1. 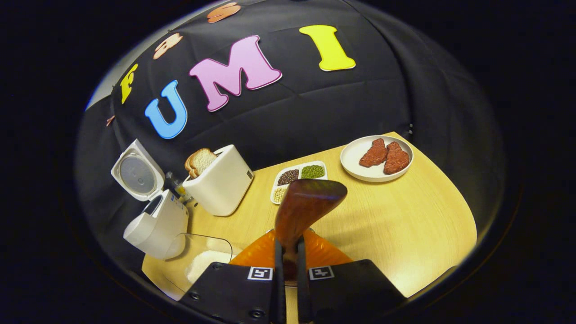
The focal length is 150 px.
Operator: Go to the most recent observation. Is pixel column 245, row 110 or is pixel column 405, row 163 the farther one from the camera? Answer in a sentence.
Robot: Of pixel column 245, row 110 and pixel column 405, row 163, the more distant from the viewpoint is pixel column 245, row 110.
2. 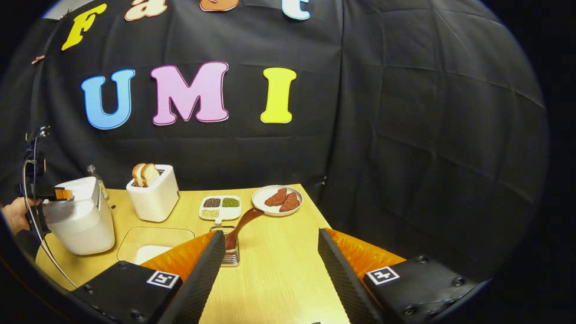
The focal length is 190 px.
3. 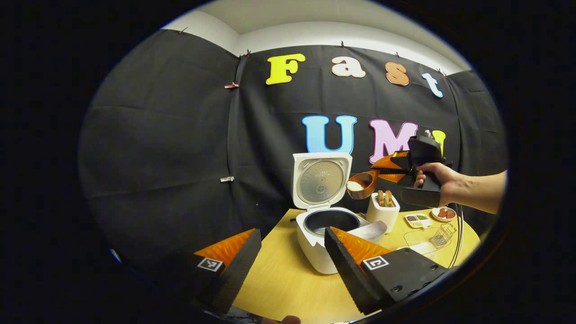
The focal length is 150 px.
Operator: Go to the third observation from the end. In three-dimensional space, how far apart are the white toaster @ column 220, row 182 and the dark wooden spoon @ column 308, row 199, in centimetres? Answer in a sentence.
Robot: The Euclidean distance from the white toaster @ column 220, row 182 to the dark wooden spoon @ column 308, row 199 measures 35.2 cm.
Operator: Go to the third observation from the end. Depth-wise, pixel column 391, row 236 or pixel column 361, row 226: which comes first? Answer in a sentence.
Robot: Of pixel column 391, row 236 and pixel column 361, row 226, the lower depth value goes to pixel column 391, row 236.
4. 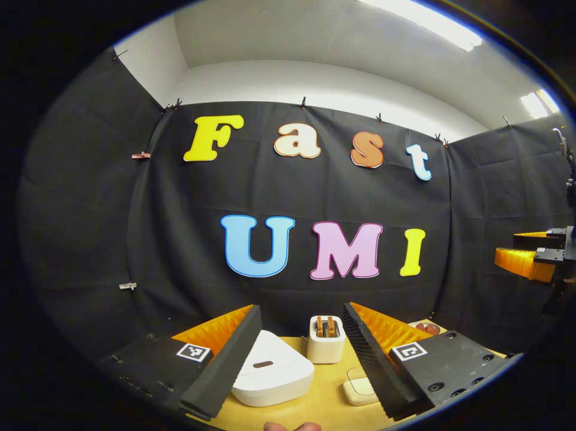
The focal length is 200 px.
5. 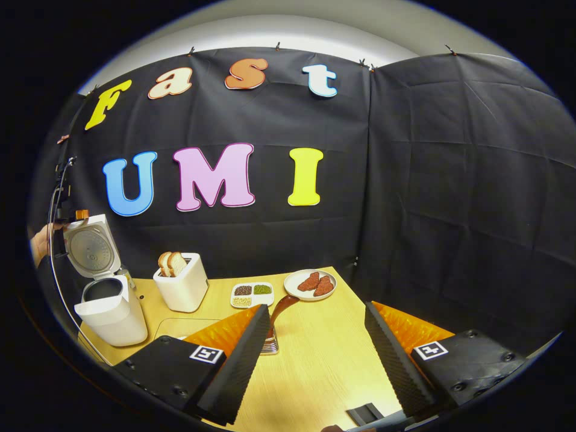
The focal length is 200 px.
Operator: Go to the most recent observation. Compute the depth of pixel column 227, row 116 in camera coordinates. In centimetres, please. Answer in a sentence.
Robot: The photo places pixel column 227, row 116 at a depth of 73.9 cm.
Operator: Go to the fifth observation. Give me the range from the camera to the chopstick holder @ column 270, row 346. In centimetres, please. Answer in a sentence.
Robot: Along the camera's viewing axis, the chopstick holder @ column 270, row 346 is 35.7 cm out.
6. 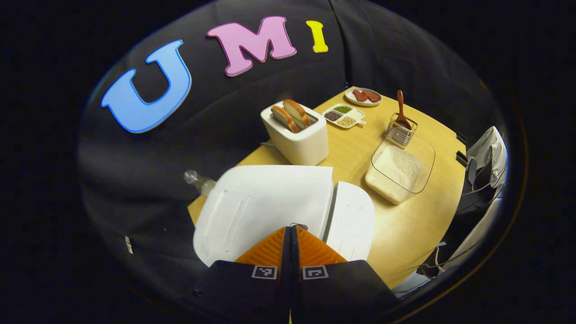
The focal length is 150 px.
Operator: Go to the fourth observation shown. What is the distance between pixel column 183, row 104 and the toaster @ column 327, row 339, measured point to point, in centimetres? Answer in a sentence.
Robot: The distance separating pixel column 183, row 104 and the toaster @ column 327, row 339 is roughly 154.6 cm.
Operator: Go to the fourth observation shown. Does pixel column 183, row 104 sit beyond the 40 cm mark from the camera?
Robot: yes
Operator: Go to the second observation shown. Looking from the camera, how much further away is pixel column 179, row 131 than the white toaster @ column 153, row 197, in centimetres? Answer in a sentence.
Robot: The camera's distance to pixel column 179, row 131 is greater than its distance to the white toaster @ column 153, row 197 by 25.0 cm.
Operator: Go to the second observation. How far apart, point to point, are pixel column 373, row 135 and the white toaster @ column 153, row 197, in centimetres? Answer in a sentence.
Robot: Pixel column 373, row 135 and the white toaster @ column 153, row 197 are 95.1 cm apart.
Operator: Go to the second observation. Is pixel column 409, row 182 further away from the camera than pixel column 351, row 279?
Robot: yes
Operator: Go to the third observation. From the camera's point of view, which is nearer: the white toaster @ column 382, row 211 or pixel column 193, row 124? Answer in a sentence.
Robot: Looking at the white toaster @ column 382, row 211 and pixel column 193, row 124, the camera sits closer to the white toaster @ column 382, row 211.
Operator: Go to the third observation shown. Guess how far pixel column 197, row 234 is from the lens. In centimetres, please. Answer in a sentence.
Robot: Judging by eye, pixel column 197, row 234 is 60.0 cm from the camera.
